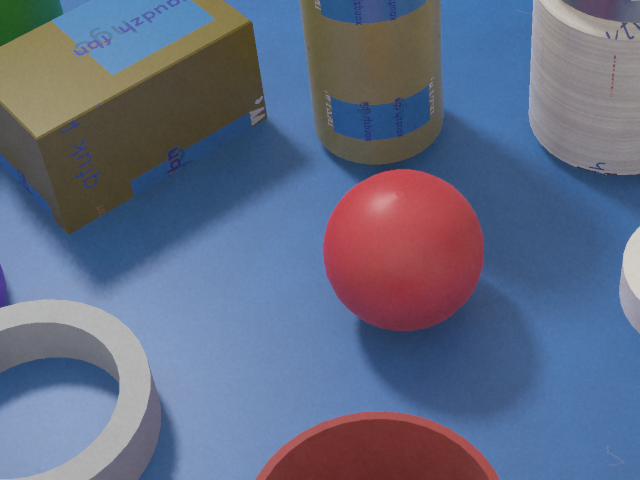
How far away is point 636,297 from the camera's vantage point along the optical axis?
0.535 metres

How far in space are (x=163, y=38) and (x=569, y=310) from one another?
22.2 centimetres

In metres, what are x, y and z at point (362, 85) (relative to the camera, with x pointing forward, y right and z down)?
(0.583, 0.019, -0.069)

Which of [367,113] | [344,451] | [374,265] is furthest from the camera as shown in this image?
[367,113]

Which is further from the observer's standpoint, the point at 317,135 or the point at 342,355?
the point at 317,135

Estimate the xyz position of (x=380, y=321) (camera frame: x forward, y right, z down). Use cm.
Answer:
(53.0, 2.4, 3.3)

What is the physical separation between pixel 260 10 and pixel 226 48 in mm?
113

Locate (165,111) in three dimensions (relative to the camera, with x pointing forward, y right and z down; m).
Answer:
(0.607, -0.071, -0.059)

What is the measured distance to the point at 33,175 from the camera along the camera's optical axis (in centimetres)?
60.6

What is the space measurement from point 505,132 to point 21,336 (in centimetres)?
24.8

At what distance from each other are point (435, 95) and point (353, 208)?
107 mm

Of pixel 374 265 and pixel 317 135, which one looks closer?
pixel 374 265

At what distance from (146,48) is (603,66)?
8.09 inches

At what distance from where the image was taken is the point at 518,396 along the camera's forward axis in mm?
530

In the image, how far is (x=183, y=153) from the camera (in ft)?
2.068

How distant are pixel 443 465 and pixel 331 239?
0.128 meters

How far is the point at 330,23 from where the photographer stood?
0.563 metres

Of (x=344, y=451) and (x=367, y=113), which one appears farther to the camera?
(x=367, y=113)

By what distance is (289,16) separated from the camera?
0.710 metres

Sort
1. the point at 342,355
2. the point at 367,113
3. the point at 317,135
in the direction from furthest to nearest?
the point at 317,135
the point at 367,113
the point at 342,355

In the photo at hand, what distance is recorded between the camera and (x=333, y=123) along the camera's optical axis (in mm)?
609

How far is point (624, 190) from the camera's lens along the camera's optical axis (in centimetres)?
60.1

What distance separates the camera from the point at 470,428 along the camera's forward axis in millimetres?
521
